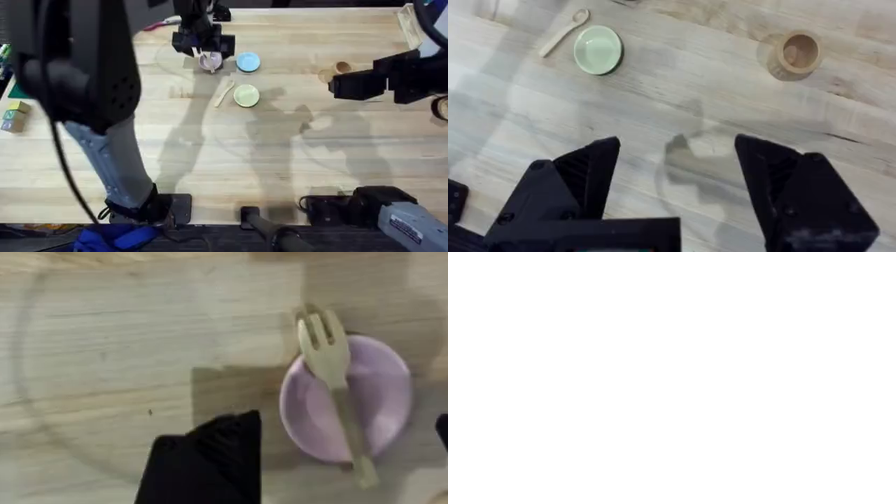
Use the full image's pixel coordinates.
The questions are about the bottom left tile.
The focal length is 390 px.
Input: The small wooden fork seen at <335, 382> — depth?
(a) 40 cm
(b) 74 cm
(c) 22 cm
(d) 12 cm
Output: (c) 22 cm
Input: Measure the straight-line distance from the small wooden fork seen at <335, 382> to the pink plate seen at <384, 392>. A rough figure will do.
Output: 3 cm
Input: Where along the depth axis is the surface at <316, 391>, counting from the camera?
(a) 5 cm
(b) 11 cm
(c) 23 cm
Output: (c) 23 cm
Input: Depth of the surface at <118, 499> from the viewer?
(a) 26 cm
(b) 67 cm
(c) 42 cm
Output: (a) 26 cm
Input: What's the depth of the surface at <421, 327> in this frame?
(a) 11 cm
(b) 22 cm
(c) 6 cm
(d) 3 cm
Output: (b) 22 cm
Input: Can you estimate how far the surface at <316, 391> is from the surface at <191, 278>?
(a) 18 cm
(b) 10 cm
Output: (b) 10 cm
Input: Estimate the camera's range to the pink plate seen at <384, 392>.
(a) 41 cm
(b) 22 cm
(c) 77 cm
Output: (b) 22 cm
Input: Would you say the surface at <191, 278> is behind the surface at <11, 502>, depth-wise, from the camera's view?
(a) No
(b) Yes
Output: (a) No
